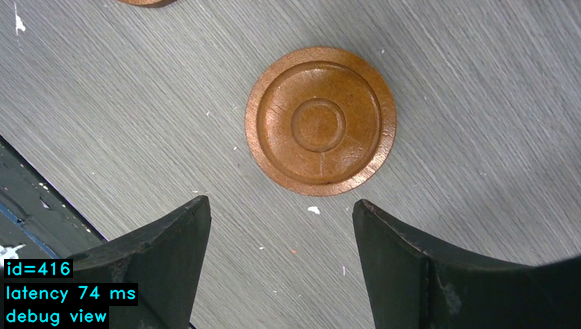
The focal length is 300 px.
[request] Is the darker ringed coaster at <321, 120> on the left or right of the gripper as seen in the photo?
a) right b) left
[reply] a
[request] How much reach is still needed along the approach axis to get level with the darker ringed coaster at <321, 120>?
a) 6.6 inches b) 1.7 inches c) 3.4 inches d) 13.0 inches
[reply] c
